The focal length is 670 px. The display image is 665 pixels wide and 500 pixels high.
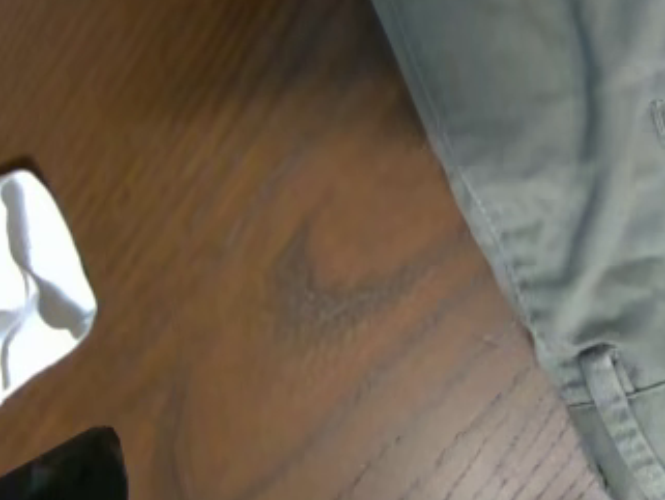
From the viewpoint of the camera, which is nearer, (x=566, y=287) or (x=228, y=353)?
(x=566, y=287)

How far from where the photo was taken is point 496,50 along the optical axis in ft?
0.71

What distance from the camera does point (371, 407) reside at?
0.24 metres

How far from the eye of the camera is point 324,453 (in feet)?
0.80

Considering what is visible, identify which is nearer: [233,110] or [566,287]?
[566,287]

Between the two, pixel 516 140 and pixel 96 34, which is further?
pixel 96 34

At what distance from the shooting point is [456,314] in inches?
8.96

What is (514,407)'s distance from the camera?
22.6 centimetres

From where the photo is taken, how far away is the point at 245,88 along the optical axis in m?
0.24

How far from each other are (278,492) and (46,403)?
9.4 centimetres

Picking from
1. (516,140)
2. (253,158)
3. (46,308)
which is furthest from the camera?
(46,308)

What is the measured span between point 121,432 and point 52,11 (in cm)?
15.4

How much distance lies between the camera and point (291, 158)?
0.24 metres

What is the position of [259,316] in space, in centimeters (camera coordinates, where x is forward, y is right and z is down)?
(24.5, -2.4, 2.3)

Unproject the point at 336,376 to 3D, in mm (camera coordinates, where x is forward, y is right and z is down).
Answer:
(240, 2, 45)

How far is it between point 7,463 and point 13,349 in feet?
0.15

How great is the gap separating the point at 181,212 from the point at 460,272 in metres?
0.10

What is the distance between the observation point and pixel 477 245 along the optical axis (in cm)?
22.4

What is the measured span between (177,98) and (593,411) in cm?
18.0

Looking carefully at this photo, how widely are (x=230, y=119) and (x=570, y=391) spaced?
5.90 inches

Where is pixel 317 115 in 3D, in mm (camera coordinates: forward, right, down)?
(233, -4, -46)

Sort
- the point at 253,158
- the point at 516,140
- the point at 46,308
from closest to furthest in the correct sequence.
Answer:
the point at 516,140 → the point at 253,158 → the point at 46,308

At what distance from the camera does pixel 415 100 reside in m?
0.22
